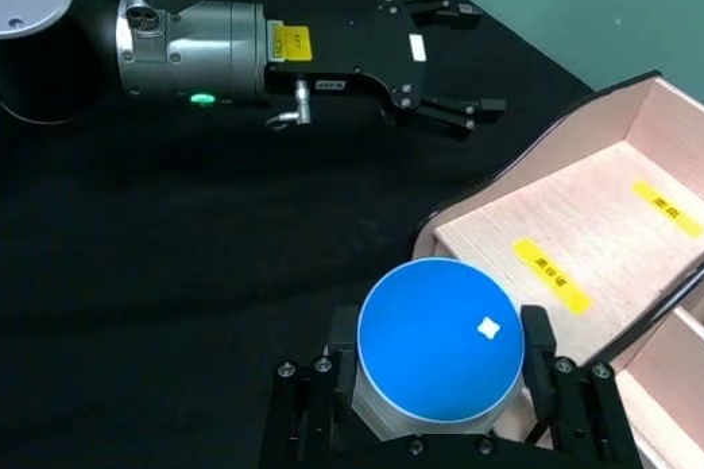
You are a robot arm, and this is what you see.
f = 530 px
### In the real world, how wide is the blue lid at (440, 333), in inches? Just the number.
1.8

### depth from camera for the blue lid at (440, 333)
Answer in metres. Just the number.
0.153

